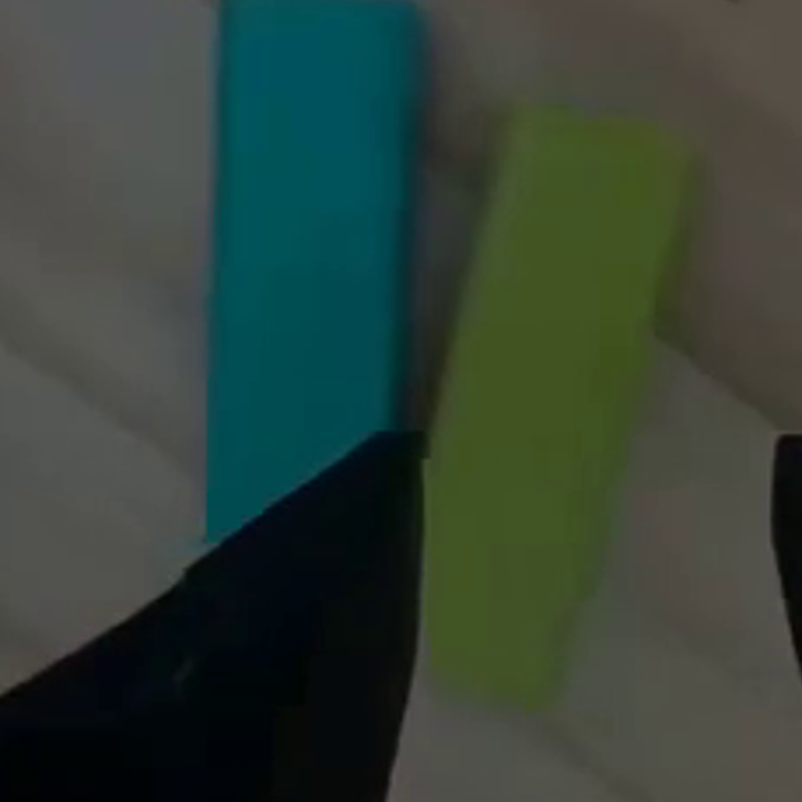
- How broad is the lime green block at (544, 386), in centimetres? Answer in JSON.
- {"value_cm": 2.6}
